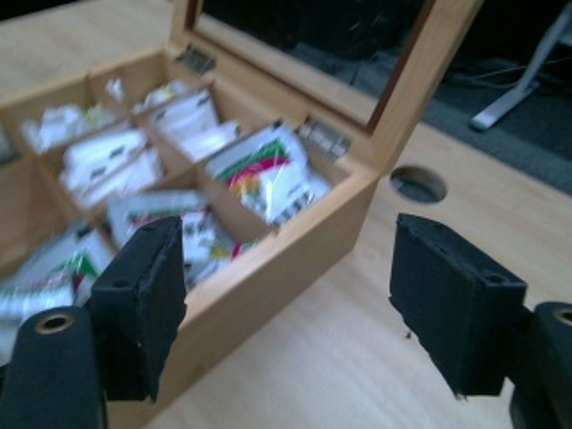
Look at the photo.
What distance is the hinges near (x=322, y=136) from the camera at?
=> approximately 10.3 inches
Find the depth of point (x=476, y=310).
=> approximately 2.8 inches
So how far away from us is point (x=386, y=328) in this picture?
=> approximately 10.1 inches
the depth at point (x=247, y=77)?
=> approximately 11.4 inches
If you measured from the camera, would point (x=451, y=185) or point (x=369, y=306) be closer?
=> point (x=369, y=306)
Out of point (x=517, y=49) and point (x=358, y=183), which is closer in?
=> point (x=358, y=183)
